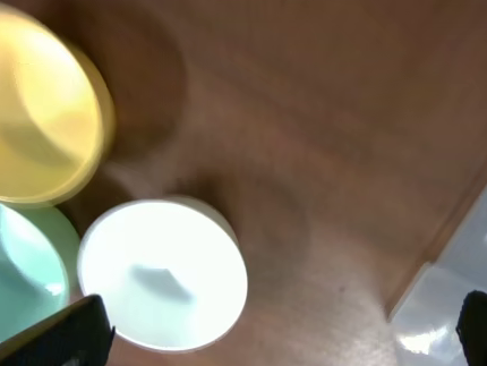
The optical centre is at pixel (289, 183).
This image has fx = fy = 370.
Input: hey, could you tell me where the green cup is compared to the gripper's fingertips? i'd like x, y, z in centimetres, with the camera's axes being x right, y down, z forward.
Output: (-24.0, 2.2, 21.0)
